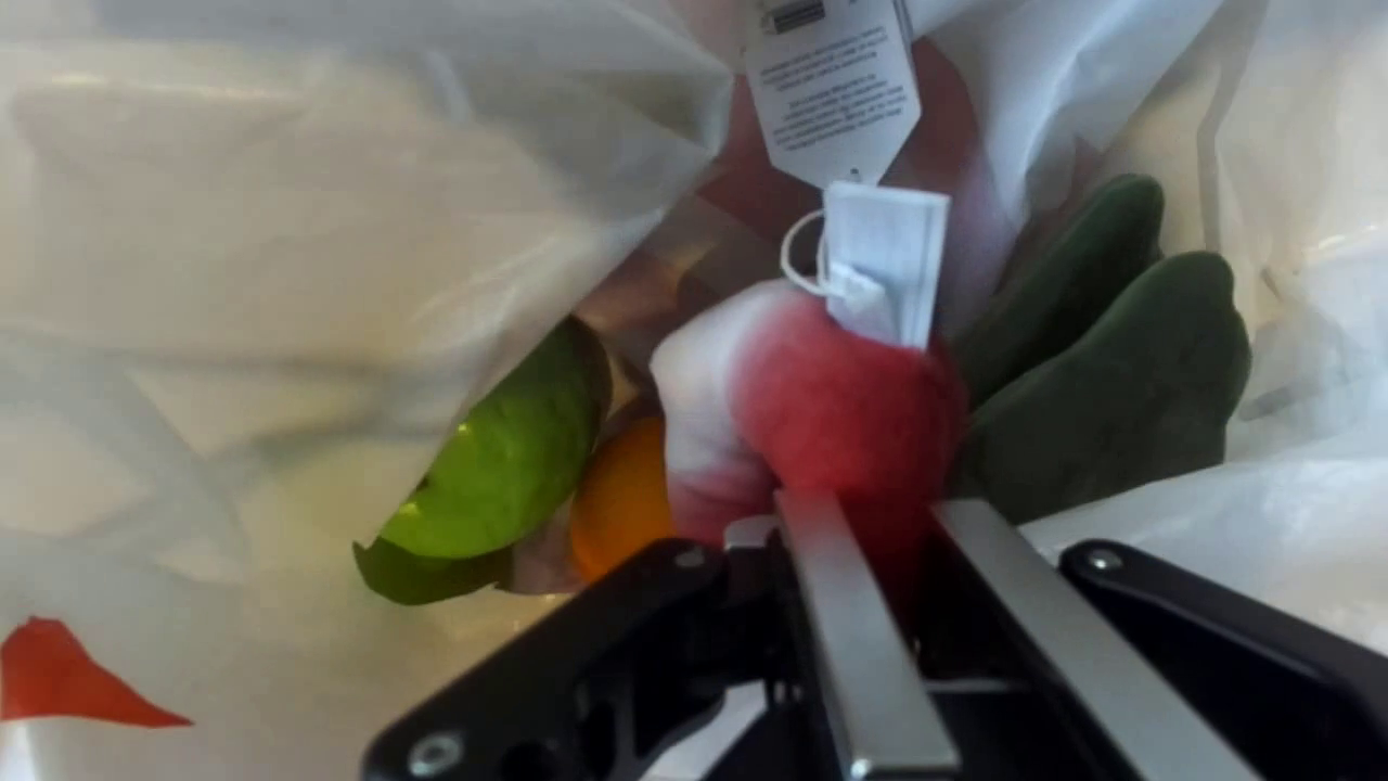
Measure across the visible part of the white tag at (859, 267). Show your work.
Physical size ≈ 2.4 cm
Endpoints: (850, 331), (872, 184)
Apparent size = sqrt((872 - 850)^2 + (331 - 184)^2) = 149 px
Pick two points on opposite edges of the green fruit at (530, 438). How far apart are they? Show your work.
Physical size ≈ 7.4 cm
Endpoints: (437, 558), (600, 350)
Apparent size = sqrt((600 - 437)^2 + (558 - 350)^2) = 264 px
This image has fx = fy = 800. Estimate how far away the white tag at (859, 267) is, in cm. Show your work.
Depth = focal length * physical size / apparent size = 800 * 2.4 / 149 = 12.9 cm
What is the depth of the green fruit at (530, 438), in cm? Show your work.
Depth = focal length * physical size / apparent size = 800 * 7.4 / 264 = 22.4 cm
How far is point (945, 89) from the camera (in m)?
0.186
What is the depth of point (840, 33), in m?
0.172
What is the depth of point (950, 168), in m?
0.193
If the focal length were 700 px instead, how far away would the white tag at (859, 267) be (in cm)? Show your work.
Depth = focal length * physical size / apparent size = 700 * 2.4 / 149 = 11.3 cm
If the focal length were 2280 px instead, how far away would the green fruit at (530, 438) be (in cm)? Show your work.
Depth = focal length * physical size / apparent size = 2280 * 7.4 / 264 = 63.9 cm
